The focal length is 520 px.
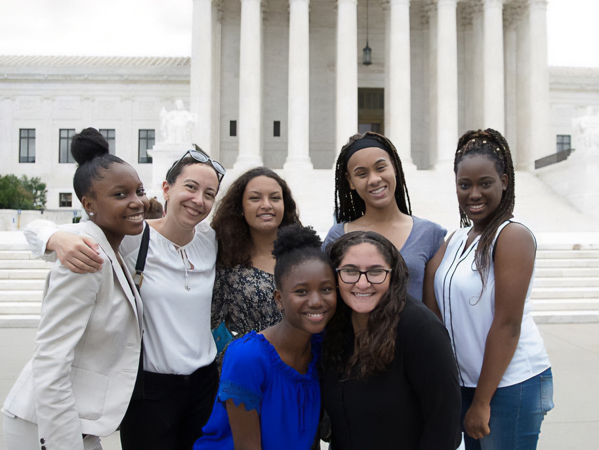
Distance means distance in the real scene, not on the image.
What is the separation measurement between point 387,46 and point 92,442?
28739mm

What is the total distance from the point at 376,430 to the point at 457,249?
3.81ft

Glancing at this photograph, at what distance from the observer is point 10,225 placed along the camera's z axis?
26.2 metres

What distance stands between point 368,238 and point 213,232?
1.44 meters

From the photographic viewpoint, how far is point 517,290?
2599 millimetres

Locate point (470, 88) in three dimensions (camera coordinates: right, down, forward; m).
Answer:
(10.65, -8.49, 32.61)

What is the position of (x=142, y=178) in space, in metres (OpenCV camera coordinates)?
(-11.88, -3.53, 39.51)

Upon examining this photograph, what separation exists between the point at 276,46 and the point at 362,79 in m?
5.78

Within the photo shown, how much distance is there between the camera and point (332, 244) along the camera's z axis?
8.30 ft

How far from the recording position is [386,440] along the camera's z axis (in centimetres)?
230

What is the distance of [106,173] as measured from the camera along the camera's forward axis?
8.92 ft

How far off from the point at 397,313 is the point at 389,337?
12 centimetres

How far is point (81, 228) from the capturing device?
270 cm

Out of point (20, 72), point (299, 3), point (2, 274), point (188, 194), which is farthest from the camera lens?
point (20, 72)

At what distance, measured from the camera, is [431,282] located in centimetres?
300

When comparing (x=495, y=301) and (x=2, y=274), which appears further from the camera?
(x=2, y=274)

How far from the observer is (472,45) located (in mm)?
32450

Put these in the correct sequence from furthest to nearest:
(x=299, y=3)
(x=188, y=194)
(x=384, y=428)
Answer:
(x=299, y=3), (x=188, y=194), (x=384, y=428)

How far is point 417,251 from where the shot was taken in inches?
119

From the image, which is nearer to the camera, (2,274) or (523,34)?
(2,274)

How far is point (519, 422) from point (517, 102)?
105 feet

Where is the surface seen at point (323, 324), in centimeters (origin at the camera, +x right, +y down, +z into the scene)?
(11, 45, 237)
